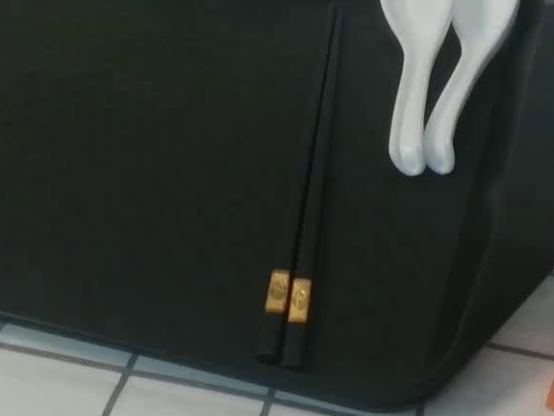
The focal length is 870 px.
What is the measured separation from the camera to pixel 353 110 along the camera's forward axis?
38.9 cm

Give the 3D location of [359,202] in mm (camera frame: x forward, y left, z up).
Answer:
(342, -32, 2)

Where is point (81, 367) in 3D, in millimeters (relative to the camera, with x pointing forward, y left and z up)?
(293, 65, -53)

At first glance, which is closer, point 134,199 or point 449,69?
point 134,199

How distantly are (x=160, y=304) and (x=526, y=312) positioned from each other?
129 millimetres

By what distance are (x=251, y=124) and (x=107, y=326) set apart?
12.3 cm

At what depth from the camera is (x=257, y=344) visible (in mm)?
291

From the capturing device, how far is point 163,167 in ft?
1.181

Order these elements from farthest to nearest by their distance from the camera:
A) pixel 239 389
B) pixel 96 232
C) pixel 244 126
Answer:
pixel 244 126 → pixel 96 232 → pixel 239 389

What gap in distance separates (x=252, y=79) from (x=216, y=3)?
7.0cm

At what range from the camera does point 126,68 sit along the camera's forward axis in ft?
1.352

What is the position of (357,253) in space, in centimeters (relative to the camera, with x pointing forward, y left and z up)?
(32.1, -3.0, -1.7)

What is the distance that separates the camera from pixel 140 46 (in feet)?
1.397

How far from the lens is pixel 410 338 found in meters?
0.290

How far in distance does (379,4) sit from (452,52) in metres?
0.058

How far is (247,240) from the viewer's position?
0.328 m

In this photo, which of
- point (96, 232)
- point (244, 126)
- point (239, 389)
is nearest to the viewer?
point (239, 389)

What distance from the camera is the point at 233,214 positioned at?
13.31 inches

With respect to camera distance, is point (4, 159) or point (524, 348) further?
point (4, 159)

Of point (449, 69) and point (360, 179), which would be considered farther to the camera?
point (449, 69)

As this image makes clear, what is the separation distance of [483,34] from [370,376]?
0.204 metres

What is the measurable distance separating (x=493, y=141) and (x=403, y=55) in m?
0.085

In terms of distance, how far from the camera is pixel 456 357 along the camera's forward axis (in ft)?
0.882
